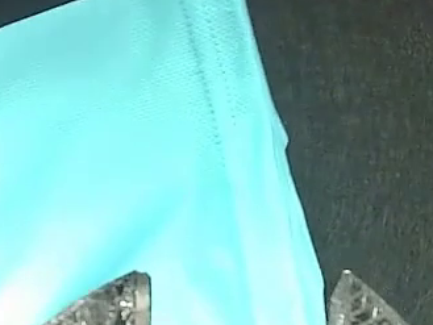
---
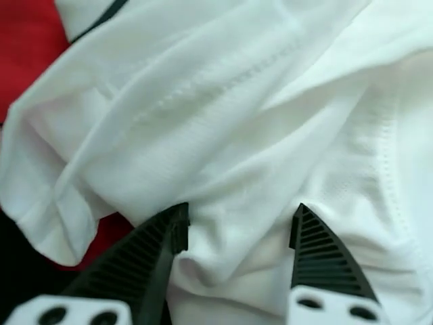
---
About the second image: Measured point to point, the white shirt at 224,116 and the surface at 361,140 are 7 centimeters apart.
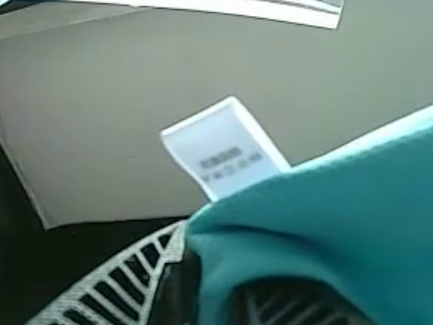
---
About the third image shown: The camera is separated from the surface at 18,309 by 71 centimeters.
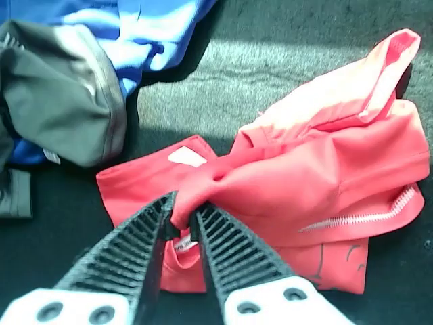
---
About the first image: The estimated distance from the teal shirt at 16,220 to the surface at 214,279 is 7 centimeters.
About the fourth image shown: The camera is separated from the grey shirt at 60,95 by 26 centimeters.
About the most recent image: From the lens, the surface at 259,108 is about 27 centimeters away.
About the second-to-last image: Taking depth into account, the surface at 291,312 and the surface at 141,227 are 69 centimeters apart.
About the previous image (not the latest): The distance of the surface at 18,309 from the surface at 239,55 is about 34 centimeters.
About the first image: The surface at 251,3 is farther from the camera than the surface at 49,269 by 4 centimeters.
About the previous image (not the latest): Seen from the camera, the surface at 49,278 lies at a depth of 75 centimeters.
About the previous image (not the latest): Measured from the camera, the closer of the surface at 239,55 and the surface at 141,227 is the surface at 239,55.
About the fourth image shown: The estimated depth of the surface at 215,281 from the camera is 9 centimeters.
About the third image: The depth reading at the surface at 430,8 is 57 centimeters.
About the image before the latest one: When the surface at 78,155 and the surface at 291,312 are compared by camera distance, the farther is the surface at 78,155.
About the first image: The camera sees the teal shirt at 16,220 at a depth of 20 centimeters.
